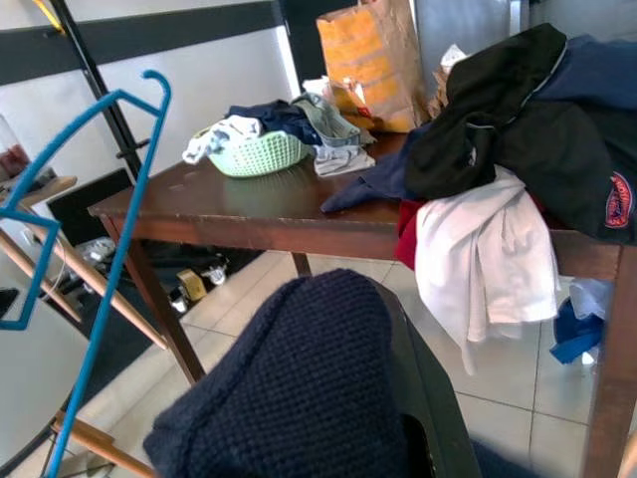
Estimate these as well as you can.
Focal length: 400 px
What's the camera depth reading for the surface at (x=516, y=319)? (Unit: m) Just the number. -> 0.437
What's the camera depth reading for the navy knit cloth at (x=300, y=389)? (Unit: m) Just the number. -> 0.061
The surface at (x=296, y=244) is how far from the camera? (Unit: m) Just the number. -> 0.607
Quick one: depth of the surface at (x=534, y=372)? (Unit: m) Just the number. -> 1.140
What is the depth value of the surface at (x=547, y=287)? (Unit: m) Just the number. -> 0.417
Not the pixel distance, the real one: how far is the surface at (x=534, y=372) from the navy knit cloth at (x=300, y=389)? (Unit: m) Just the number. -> 1.296
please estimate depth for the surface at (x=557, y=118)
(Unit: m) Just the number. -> 0.416
